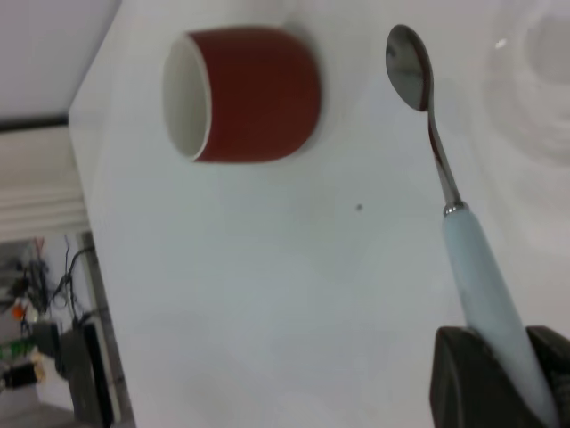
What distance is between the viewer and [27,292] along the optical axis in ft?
6.624

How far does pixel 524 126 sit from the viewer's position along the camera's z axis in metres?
0.258

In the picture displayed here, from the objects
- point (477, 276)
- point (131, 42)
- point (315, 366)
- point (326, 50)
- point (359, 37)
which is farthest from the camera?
point (131, 42)

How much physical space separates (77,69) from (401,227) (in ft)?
2.080

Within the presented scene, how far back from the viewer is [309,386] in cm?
44.7

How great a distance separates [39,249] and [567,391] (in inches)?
73.26

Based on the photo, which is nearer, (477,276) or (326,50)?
(477,276)

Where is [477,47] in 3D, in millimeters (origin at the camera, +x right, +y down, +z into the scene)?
(98, -85, 272)

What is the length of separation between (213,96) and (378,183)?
0.116m

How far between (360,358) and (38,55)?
2.004 ft

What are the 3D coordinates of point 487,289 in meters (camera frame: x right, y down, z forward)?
(0.046, 0.016, 0.121)

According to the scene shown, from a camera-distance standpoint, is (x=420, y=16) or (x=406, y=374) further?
(x=406, y=374)

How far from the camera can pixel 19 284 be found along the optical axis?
2.064 m

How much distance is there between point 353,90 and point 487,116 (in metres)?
0.099

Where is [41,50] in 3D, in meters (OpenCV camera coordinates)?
(-0.318, -0.224, 0.728)

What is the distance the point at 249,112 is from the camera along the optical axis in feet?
1.117

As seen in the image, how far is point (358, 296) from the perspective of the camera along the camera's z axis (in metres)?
0.377

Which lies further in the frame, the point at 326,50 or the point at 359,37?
the point at 326,50

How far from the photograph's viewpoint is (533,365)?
11.4 cm

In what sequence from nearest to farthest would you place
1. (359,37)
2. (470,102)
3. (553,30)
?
(553,30) < (470,102) < (359,37)

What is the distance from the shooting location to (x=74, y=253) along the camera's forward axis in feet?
4.573

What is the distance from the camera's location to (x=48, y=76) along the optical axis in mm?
798

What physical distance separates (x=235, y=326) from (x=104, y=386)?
911 mm
